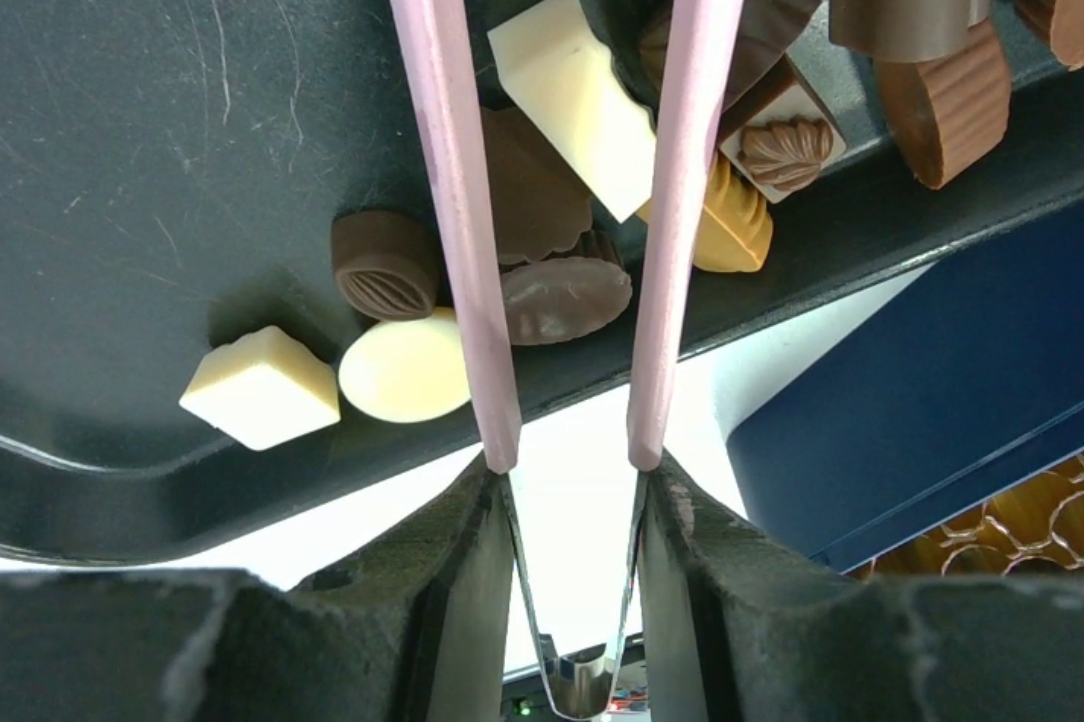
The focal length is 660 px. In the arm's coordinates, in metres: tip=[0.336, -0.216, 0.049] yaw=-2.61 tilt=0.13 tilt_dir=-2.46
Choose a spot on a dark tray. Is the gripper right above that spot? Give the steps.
Dark tray: at (163, 129)
Going straight down, the gripper lands at: (567, 388)
Gap right in the picture ≈ -0.070 m
Gap up in the picture ≈ 0.062 m
Picture right, in the arm's axes = (cos(yaw), sin(yaw)) = (cos(-2.61), sin(-2.61)) = (-0.862, -0.507)
Picture up, in the arm's axes = (-sin(yaw), cos(yaw)) = (0.507, -0.862)
Move = gap right × picture right + gap up × picture up = -0.070 × (-0.862, -0.507) + 0.062 × (0.507, -0.862) = (0.092, -0.018) m
Target = tip + move = (0.336, -0.216) + (0.092, -0.018) = (0.428, -0.234) m
Length of the move = √(0.092² + (-0.018)²) = 0.094 m
Lined up (within 0.02 m)? 0.094 ≥ 0.02, so no
